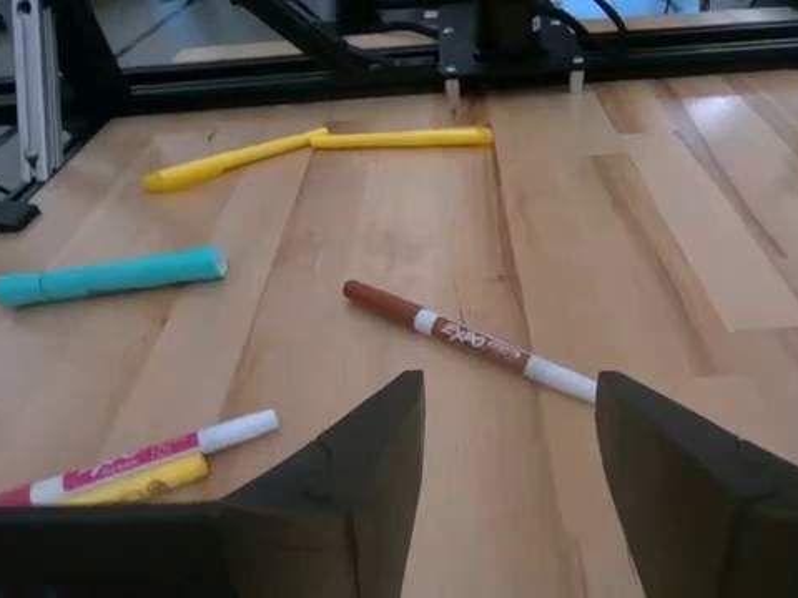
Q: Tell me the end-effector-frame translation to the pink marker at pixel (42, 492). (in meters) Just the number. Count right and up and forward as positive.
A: -0.17, -0.08, 0.07
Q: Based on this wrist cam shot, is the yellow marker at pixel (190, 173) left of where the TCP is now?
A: Yes.
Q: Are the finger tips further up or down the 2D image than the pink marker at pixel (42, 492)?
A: Up.
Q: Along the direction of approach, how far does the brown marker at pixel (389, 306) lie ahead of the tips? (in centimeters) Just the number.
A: 15
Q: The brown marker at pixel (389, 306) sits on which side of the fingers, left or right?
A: left
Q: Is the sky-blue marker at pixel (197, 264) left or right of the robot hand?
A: left
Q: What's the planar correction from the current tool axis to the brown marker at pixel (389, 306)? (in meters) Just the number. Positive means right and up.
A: -0.05, -0.04
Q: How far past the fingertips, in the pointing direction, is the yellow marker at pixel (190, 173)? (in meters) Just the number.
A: 0.29
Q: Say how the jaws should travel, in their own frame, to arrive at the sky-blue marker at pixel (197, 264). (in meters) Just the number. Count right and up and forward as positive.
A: -0.16, -0.03, 0.18
